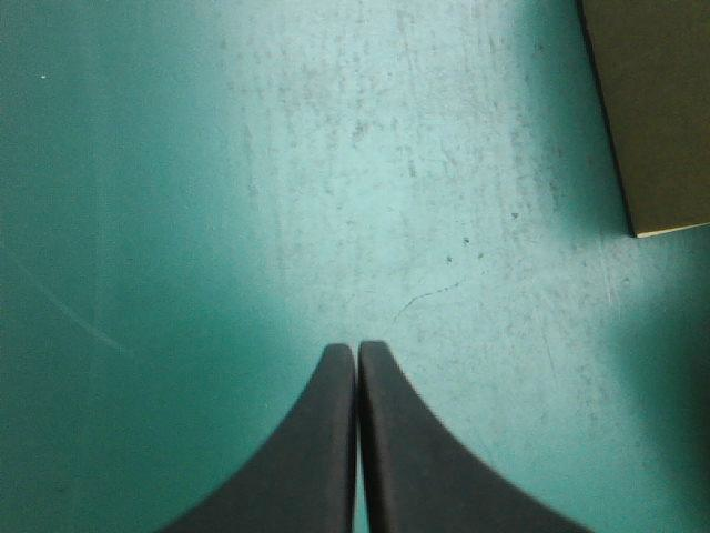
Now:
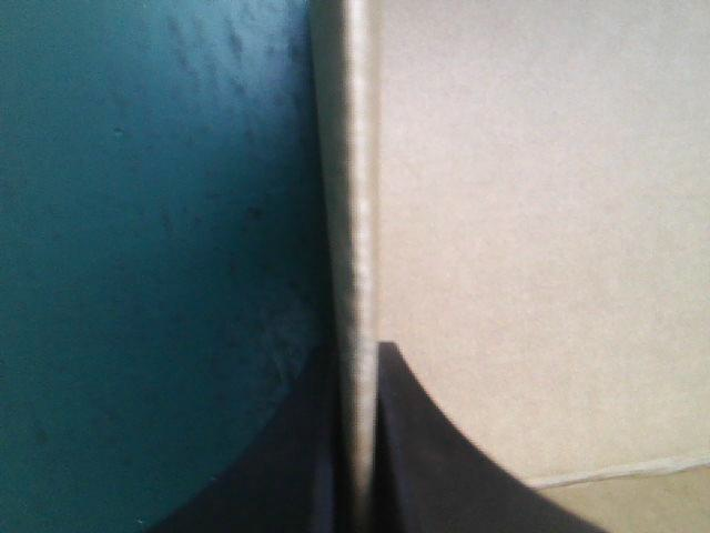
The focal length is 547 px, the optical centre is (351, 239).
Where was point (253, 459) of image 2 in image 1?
on the gripper
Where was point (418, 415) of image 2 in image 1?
on the gripper
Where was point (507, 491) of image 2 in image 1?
on the gripper
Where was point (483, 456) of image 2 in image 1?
on the gripper
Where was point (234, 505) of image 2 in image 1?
on the gripper
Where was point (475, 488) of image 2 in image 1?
on the gripper
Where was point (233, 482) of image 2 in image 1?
on the gripper
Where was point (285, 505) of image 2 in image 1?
on the gripper
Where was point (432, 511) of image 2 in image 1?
on the gripper
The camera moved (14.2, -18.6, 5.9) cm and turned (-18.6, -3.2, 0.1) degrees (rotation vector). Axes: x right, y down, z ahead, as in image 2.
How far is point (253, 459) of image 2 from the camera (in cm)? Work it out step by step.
In image 1: it moves with the camera, so can't triangulate
Depth by eye ≈ 7.5 cm
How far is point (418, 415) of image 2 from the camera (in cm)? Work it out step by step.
In image 1: it moves with the camera, so can't triangulate
Depth by eye ≈ 8.5 cm
